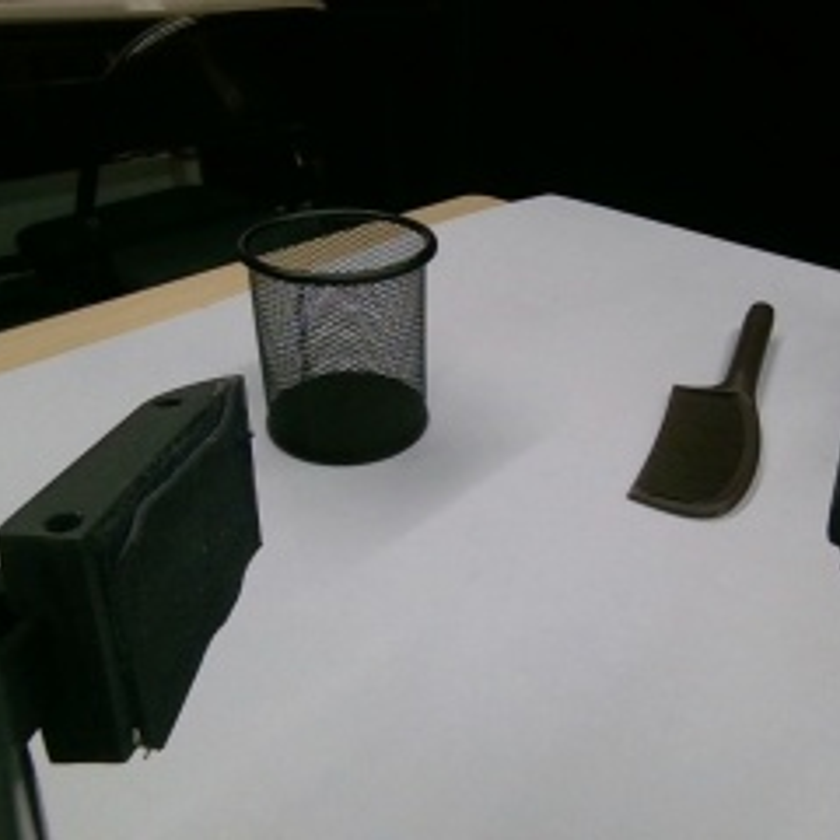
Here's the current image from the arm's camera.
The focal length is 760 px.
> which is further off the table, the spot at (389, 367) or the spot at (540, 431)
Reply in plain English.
It's the spot at (389, 367).
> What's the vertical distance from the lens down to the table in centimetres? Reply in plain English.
The camera is at 22.2 centimetres.
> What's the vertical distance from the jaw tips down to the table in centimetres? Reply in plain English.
The tips are 16.1 centimetres up.
